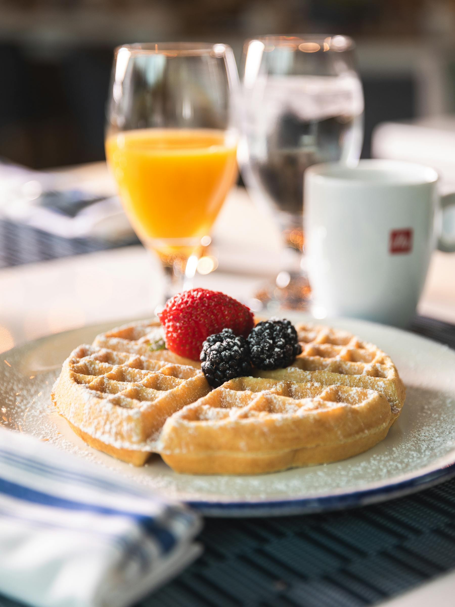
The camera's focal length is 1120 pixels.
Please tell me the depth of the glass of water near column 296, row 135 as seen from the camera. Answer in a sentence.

The estimated depth of the glass of water near column 296, row 135 from the camera is 688mm.

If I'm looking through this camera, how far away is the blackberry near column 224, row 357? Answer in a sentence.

Relative to the camera, the blackberry near column 224, row 357 sits at a depth of 500mm.

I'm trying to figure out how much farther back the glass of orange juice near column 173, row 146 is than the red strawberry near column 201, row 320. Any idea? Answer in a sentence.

The front-to-back separation from the red strawberry near column 201, row 320 back to the glass of orange juice near column 173, row 146 is 150mm.

